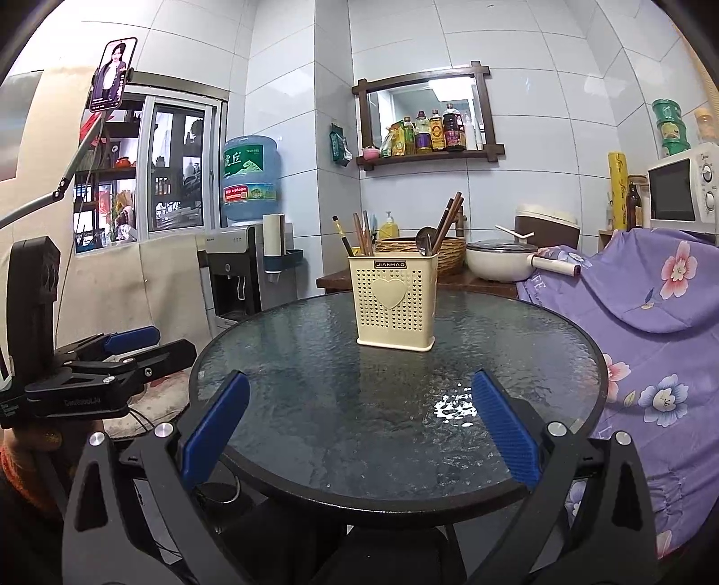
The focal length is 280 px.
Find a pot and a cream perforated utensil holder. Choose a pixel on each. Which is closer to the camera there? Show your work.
Pot: at (500, 261), depth ≈ 84.0 cm
Cream perforated utensil holder: at (393, 287), depth ≈ 43.9 cm
Compare the depths: 43.9 < 84.0
Answer: cream perforated utensil holder
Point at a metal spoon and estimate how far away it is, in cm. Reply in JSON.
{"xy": [425, 236], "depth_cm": 45.0}
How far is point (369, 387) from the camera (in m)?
0.35
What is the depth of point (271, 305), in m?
1.18
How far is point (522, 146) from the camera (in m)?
1.05
